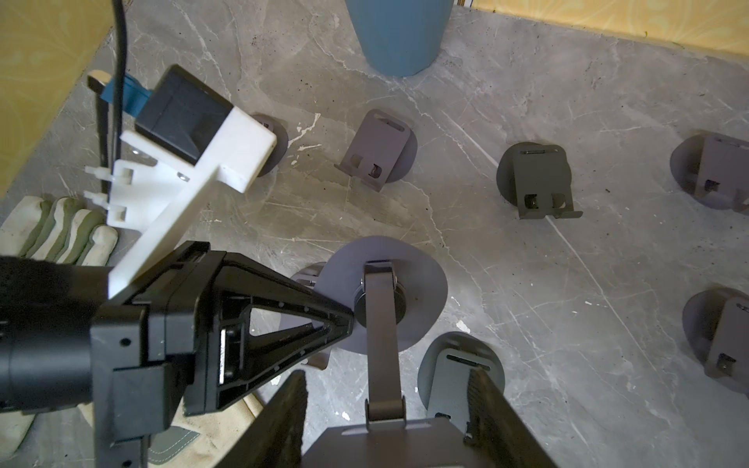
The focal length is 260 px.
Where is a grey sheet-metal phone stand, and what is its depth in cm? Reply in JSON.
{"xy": [534, 174], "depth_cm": 29.8}
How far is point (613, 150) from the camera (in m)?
0.32
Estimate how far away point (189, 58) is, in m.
0.40
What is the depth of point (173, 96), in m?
0.12
